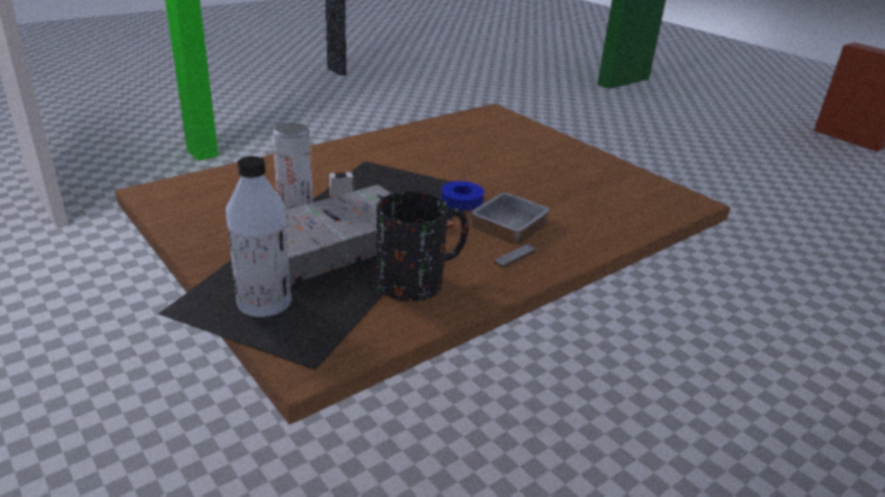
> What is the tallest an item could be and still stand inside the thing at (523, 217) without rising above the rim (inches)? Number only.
0.7
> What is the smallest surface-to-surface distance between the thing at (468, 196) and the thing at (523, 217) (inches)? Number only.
0.7
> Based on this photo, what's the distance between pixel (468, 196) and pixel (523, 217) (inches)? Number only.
3.7
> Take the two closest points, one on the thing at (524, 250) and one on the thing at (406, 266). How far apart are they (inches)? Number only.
2.4
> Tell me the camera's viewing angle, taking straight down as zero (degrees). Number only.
59
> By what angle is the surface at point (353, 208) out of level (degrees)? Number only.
0
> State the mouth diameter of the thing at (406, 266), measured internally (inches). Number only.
3.2
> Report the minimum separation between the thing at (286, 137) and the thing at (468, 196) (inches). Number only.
8.0
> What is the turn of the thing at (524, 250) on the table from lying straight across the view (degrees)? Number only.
43
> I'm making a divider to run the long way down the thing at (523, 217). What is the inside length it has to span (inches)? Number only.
3.4
